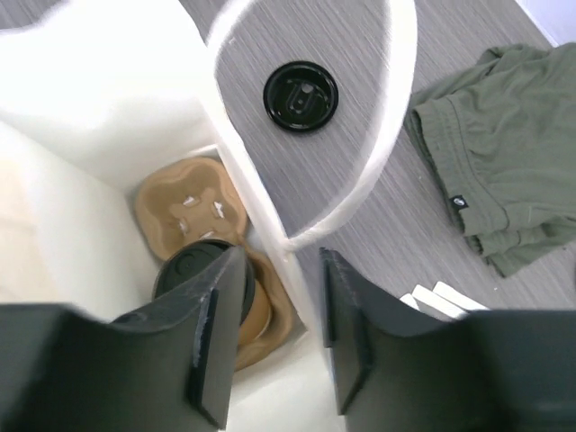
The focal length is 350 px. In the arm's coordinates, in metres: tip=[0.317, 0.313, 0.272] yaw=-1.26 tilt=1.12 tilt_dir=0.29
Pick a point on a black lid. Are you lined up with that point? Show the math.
Black lid: pixel (301, 90)
Going straight down, the gripper lands at: (276, 283)
Error right in the picture ~ 0.027 m
Error up in the picture ~ 0.235 m
Picture right, in the arm's axes = (cos(yaw), sin(yaw)) = (cos(-1.26), sin(-1.26)) = (0.306, -0.952)
Picture up, in the arm's axes = (-sin(yaw), cos(yaw)) = (0.952, 0.306)
Move = error right * picture right + error up * picture up = 0.027 * (0.306, -0.952) + 0.235 * (0.952, 0.306) = (0.232, 0.046) m
Target = tip + move = (0.317, 0.313) + (0.232, 0.046) = (0.549, 0.359) m
Length of the move = sqrt(0.232**2 + 0.046**2) = 0.237 m
Lined up (within 0.02 m)? 0.237 >= 0.02, so no
